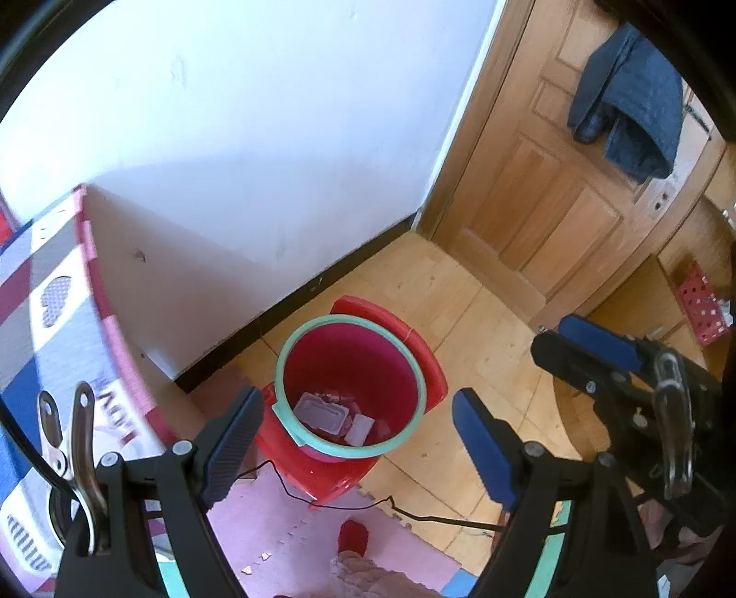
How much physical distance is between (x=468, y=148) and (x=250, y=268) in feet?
3.425

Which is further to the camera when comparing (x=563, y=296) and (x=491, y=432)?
(x=563, y=296)

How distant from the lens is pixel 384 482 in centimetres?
79.4

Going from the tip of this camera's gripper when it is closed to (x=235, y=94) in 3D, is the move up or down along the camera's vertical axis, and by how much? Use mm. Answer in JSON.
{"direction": "up", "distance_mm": 420}

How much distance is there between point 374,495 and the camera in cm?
76.5

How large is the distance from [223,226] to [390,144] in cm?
60.5

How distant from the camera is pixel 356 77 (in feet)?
1.632

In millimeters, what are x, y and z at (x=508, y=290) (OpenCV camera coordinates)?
(773, -123, 1299)

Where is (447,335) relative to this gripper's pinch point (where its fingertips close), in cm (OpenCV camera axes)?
(38.5, 5.5, 103.3)

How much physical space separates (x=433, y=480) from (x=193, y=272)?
947mm

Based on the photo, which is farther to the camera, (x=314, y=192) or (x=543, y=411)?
(x=543, y=411)

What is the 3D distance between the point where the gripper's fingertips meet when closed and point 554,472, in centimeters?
9.4

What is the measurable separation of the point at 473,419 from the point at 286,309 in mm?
988

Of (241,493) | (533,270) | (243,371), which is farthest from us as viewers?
(533,270)

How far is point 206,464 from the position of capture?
6.5 centimetres

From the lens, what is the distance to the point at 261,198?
22.85 inches

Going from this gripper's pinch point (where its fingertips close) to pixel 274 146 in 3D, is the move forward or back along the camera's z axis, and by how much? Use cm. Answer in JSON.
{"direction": "forward", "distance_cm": 37.1}

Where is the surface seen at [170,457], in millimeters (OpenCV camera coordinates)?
(-57, 44, 64)

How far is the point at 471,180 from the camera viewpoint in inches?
44.08

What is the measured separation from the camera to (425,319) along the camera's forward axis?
118.5 centimetres

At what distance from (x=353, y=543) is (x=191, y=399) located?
66.0 cm

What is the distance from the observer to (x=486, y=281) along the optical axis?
1.369m

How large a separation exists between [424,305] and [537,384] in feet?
2.249

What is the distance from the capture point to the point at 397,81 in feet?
1.942

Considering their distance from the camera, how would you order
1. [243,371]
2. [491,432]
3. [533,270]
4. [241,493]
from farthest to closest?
[533,270]
[243,371]
[241,493]
[491,432]

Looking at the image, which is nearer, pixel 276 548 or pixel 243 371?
pixel 276 548

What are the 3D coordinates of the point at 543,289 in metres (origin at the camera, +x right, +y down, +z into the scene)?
(0.899, -0.118, 1.148)
